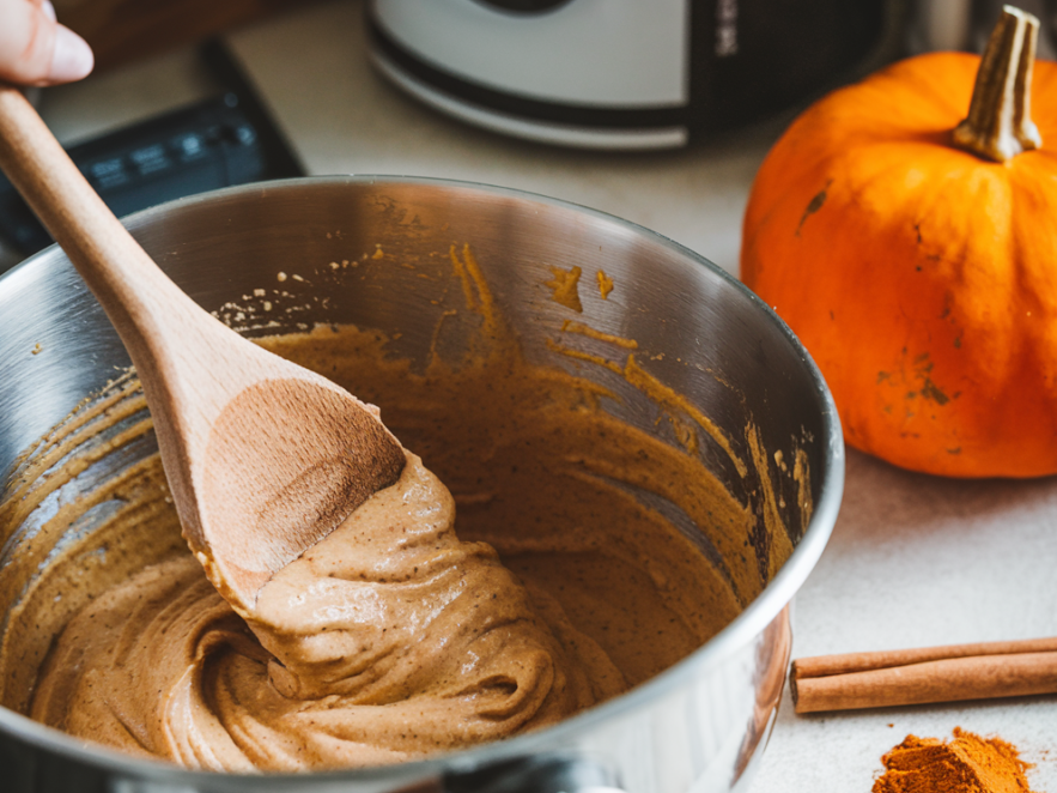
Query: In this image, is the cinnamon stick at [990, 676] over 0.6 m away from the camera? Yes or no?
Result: no
